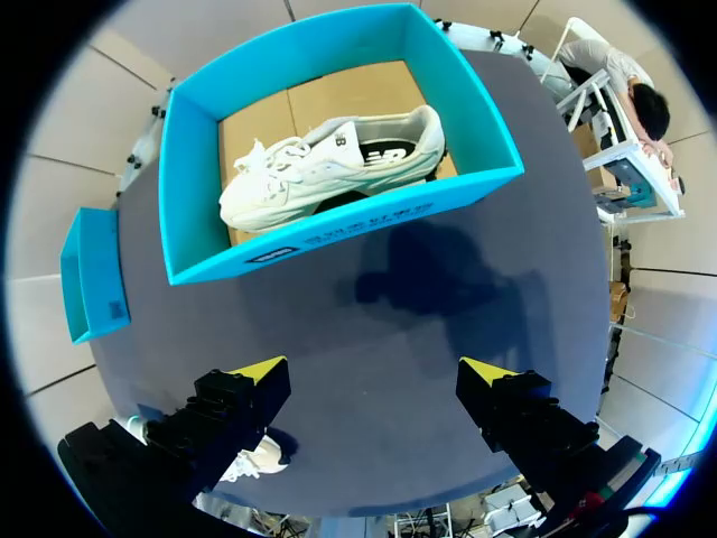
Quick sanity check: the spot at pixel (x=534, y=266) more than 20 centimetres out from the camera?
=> yes
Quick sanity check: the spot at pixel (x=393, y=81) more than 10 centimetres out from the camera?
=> yes
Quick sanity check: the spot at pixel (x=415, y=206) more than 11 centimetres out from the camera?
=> yes
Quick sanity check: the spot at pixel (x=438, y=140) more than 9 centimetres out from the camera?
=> yes
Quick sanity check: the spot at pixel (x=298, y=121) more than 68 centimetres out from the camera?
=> no
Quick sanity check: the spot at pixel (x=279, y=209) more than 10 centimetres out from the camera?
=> yes
